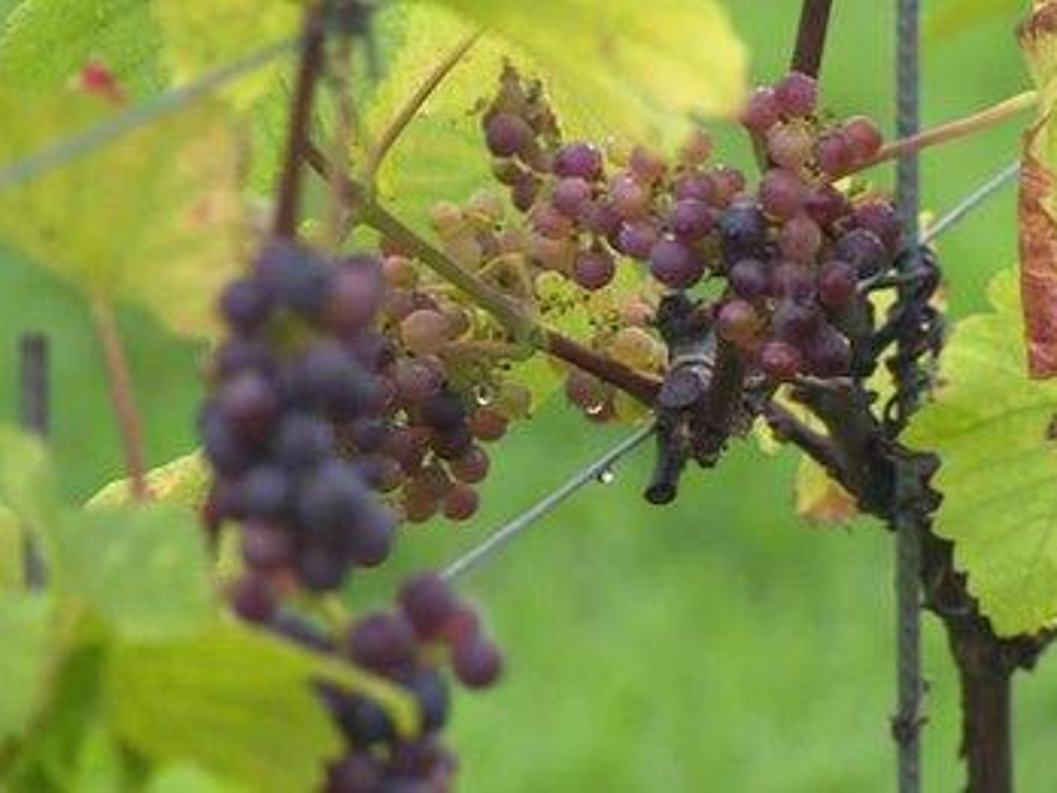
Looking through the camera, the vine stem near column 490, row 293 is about 154.7 cm away.
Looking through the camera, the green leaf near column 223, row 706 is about 112.3 cm away.
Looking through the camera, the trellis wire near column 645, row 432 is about 168.0 cm away.
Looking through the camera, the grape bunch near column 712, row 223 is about 152.8 cm away.
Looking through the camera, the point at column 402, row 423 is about 157.3 cm away.
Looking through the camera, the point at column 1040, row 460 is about 170.6 cm away.
